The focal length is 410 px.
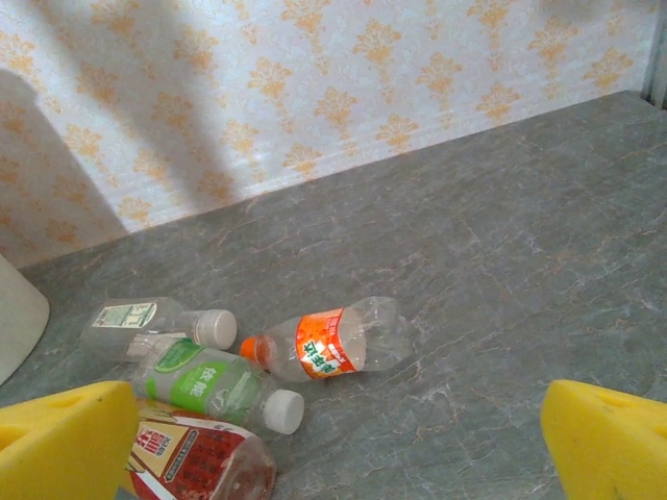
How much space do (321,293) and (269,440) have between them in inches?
6.40

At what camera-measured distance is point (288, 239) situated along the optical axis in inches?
21.06

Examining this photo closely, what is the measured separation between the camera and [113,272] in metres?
0.60

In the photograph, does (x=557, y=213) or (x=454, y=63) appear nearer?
(x=557, y=213)

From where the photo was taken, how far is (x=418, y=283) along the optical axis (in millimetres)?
417

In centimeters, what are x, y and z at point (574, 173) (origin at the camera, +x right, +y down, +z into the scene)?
(27.2, -8.4, 46.4)

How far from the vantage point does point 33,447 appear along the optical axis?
6.5 cm

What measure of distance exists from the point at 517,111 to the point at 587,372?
39.1 centimetres

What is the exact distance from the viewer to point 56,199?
63.2 centimetres

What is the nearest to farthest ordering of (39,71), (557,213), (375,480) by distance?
(375,480) → (557,213) → (39,71)

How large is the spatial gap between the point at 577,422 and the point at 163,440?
0.979ft

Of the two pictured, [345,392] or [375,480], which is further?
[345,392]

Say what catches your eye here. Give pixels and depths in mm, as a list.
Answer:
- orange-labelled bottle [337, 342]: 326 mm
- red-labelled bottle [193, 458]: 278 mm

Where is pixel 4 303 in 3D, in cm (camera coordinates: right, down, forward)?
(-41.7, 7.2, 50.6)

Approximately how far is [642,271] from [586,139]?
220 mm

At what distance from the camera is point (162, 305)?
0.42 meters

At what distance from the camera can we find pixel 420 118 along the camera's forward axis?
0.57 metres

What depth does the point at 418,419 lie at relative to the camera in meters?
0.32
